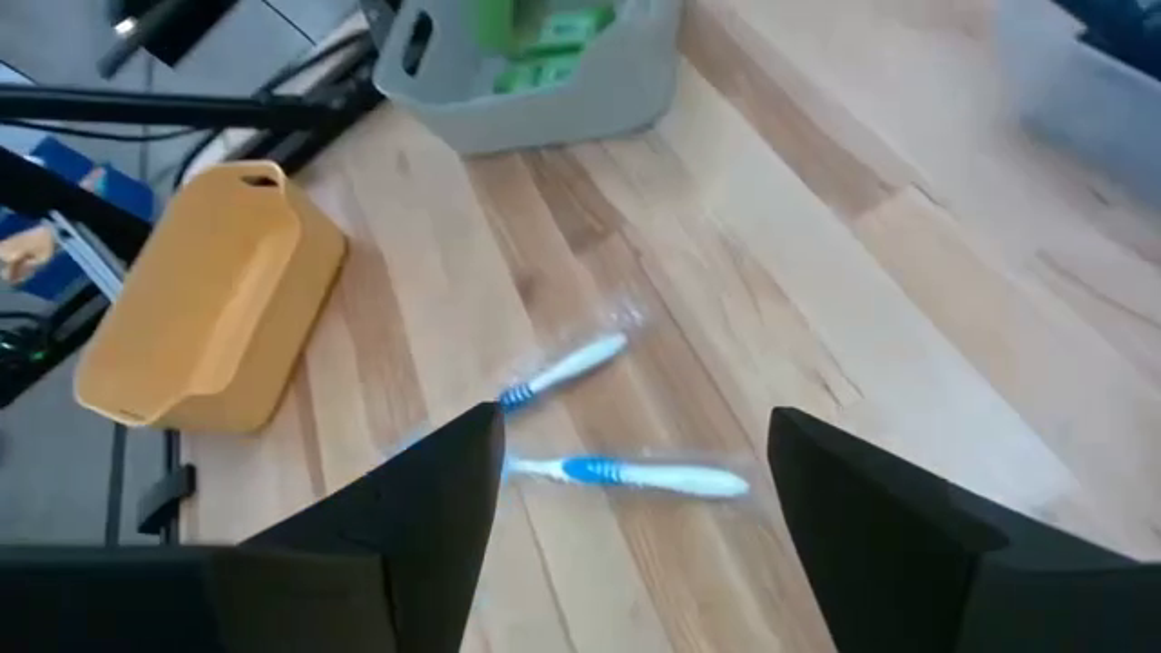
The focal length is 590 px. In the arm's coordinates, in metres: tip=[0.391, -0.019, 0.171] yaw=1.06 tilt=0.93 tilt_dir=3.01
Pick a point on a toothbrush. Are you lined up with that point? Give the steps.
Toothbrush: pixel (590, 470)
Spot straight below the gripper: (794, 545)
Offset right in the picture ≈ -0.091 m
Offset up in the picture ≈ 0.040 m
Picture right, in the arm's axes = (cos(yaw), sin(yaw)) = (cos(1.06), sin(1.06)) = (0.489, 0.872)
Picture up, in the arm's axes = (-sin(yaw), cos(yaw)) = (-0.872, 0.489)
Move = offset right × picture right + offset up × picture up = -0.091 × (0.489, 0.872) + 0.040 × (-0.872, 0.489) = (-0.079, -0.060) m
Target = tip + move = (0.391, -0.019) + (-0.079, -0.060) = (0.312, -0.079) m
Distance to move = √((-0.079)² + (-0.060)²) = 0.099 m
Lined up (within 0.02 m)? 0.099 ≥ 0.02, so no
